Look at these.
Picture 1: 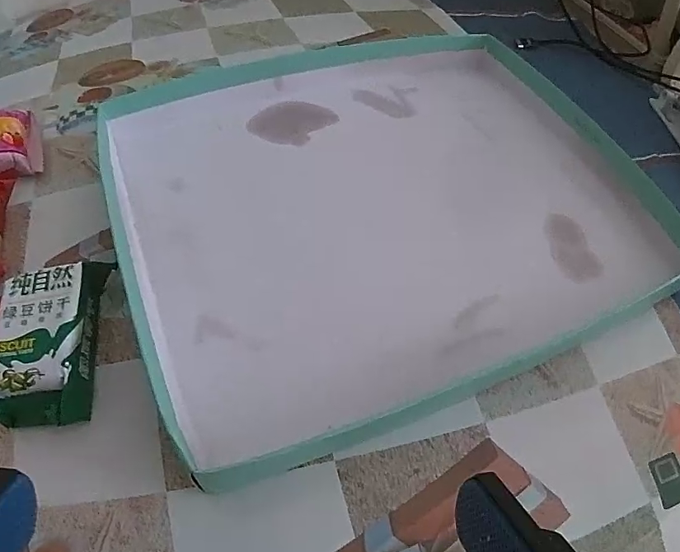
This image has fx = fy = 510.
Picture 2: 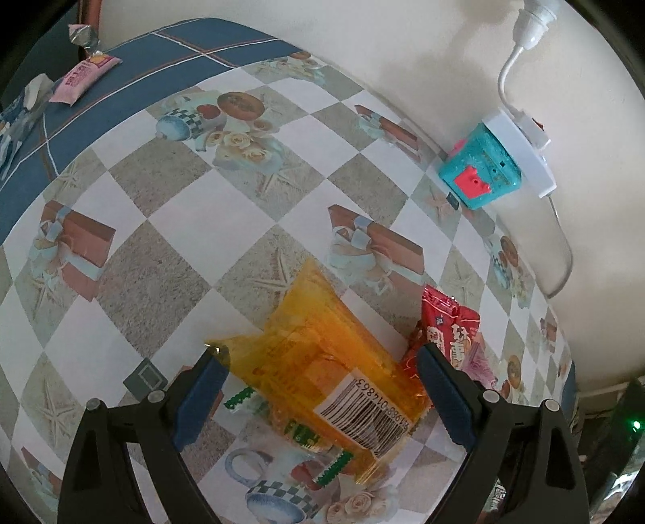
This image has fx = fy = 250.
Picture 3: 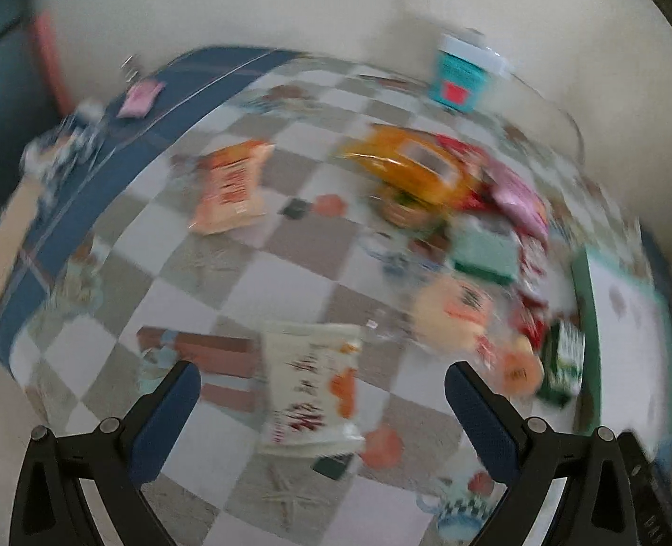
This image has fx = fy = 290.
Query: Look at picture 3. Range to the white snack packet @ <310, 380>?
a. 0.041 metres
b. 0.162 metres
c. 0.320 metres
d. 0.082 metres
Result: b.
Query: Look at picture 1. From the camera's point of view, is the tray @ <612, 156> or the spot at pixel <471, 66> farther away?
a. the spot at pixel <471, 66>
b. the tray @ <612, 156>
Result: a.
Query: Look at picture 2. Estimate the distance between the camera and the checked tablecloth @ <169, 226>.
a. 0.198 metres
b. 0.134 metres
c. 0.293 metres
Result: b.
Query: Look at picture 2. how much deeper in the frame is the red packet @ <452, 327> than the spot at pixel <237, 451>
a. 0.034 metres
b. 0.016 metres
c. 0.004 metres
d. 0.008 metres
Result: a.
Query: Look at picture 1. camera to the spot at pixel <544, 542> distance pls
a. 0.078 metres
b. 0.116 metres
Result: a.
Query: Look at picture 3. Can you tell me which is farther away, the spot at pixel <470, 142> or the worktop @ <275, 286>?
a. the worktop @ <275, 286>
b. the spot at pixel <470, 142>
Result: b.
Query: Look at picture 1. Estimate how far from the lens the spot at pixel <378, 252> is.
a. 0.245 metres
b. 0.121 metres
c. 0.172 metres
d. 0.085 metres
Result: a.
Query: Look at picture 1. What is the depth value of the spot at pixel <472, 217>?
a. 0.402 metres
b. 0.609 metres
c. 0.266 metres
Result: c.
